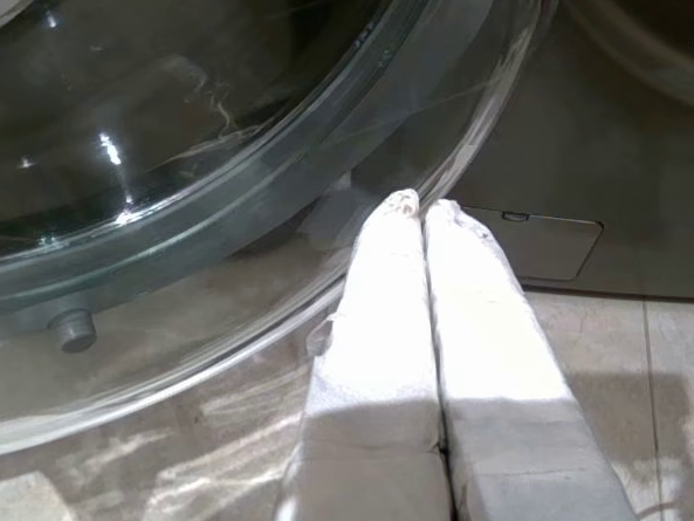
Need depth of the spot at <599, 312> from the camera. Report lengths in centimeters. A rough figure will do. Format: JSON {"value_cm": 80}
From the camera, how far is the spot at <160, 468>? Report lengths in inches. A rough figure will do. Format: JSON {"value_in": 28}
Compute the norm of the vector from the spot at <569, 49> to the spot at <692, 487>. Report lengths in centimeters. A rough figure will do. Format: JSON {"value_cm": 44}
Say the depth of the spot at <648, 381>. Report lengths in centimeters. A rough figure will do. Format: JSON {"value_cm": 76}
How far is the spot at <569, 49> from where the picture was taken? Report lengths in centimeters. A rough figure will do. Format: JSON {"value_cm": 52}
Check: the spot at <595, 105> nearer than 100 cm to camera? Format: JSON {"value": true}
